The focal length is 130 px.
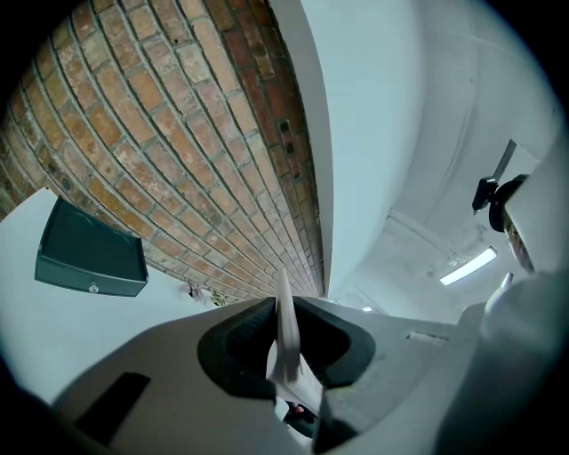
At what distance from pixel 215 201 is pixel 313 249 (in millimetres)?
827

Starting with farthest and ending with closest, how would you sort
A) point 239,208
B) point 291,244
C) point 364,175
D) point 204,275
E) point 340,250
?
point 340,250 > point 291,244 > point 364,175 > point 204,275 > point 239,208

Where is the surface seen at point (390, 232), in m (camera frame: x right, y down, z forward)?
(2.181, 0.091, 2.300)

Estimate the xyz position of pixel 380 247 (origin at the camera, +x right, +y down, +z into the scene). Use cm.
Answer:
(236.2, 47.9, 284.7)

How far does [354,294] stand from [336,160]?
3655 mm

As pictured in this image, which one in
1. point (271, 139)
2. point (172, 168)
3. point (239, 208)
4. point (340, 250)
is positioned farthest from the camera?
point (340, 250)

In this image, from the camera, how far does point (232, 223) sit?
47.4 cm

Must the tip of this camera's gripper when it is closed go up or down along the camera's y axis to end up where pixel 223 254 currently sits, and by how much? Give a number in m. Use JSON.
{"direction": "down", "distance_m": 0.058}

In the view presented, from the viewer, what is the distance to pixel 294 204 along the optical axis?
0.62 meters

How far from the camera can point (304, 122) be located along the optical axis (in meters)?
0.41

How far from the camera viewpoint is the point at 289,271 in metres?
1.00

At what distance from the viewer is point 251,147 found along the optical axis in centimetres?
36.4

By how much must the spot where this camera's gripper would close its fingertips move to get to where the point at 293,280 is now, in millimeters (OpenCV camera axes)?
(88, 424, 1059)

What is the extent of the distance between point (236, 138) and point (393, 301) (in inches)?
150.42

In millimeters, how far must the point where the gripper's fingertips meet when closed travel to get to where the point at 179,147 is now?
391

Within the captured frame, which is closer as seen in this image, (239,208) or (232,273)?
(239,208)

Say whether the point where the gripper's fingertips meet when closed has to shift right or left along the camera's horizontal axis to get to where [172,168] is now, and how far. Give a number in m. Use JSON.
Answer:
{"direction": "left", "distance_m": 0.290}

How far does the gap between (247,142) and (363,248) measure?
81.02 inches

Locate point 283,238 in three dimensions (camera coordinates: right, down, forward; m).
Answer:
(0.000, 0.058, 0.715)

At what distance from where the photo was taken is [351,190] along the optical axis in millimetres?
592

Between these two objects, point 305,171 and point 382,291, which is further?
point 382,291

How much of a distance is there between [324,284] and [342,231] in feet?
5.75

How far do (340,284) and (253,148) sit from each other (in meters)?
3.02

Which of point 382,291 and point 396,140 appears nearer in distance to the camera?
point 396,140

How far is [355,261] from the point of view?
2.04 meters

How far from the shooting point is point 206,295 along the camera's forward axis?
1.713 feet

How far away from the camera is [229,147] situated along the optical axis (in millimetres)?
329
